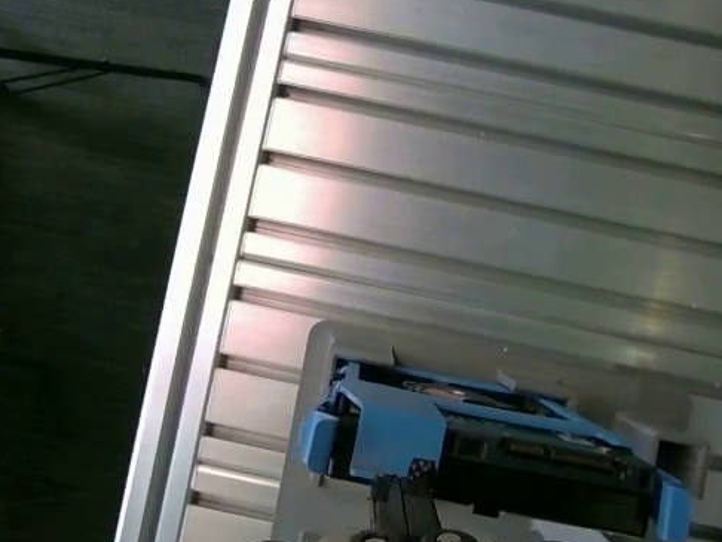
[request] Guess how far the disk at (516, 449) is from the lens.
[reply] 18.0 cm
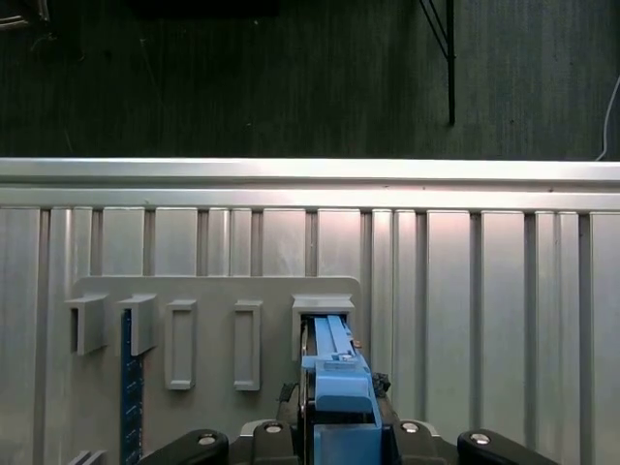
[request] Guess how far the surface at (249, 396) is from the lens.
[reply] 26.7 cm
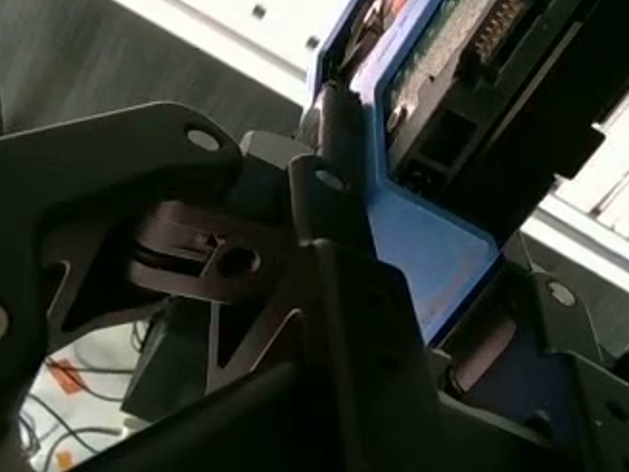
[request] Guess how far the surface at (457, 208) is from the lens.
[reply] 13.2 cm
